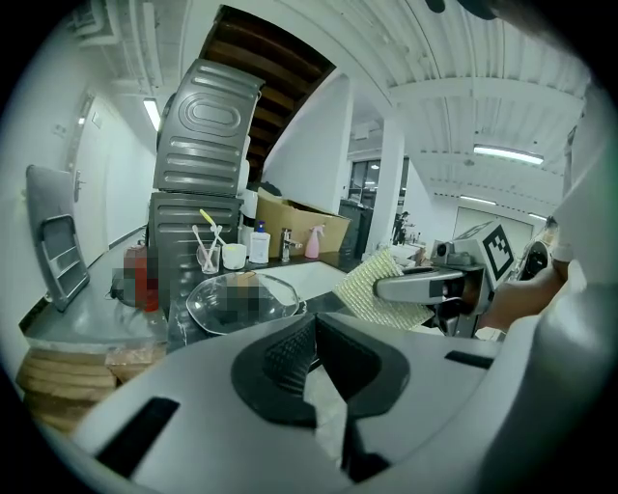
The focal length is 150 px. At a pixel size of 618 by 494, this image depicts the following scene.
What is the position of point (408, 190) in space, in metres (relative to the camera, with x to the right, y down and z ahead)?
(3.675, -2.010, 4.611)

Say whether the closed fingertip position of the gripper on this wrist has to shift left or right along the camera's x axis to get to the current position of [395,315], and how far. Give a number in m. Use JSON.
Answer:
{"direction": "right", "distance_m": 0.102}

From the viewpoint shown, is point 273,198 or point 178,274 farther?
point 273,198

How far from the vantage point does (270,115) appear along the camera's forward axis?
1465mm

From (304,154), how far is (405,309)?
72.47 inches

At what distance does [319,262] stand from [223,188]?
27.96 inches

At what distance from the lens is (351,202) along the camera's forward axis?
1598 millimetres

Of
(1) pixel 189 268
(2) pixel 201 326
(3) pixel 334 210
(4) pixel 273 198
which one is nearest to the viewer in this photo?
(2) pixel 201 326

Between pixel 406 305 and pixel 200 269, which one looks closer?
pixel 406 305

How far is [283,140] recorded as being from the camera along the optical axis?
1.932m

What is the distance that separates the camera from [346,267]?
801mm

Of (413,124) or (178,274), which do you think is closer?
(178,274)

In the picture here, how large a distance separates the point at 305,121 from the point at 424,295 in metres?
2.194

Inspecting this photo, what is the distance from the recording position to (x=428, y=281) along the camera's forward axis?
0.427 feet

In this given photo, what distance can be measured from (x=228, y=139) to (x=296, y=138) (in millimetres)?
1341

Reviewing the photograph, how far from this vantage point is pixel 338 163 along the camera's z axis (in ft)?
4.081

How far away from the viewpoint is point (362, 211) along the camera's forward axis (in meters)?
1.852

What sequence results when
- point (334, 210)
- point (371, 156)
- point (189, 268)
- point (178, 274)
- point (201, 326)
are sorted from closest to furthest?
1. point (201, 326)
2. point (178, 274)
3. point (189, 268)
4. point (334, 210)
5. point (371, 156)

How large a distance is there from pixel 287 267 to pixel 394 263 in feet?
1.970

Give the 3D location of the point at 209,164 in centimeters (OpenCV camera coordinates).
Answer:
(-55.1, -44.1, 64.8)

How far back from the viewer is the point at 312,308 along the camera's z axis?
1.299ft

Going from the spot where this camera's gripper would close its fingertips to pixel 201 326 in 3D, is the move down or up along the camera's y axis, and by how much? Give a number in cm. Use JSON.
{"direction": "down", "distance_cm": 12.0}

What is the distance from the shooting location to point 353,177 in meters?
5.718

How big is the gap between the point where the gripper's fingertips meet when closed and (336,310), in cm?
32.6

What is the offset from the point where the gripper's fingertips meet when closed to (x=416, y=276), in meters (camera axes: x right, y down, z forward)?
(0.114, -0.017, 0.032)

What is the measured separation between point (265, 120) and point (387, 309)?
7.227 ft

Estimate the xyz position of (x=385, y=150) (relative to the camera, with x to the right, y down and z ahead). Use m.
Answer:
(1.031, -1.286, 1.641)
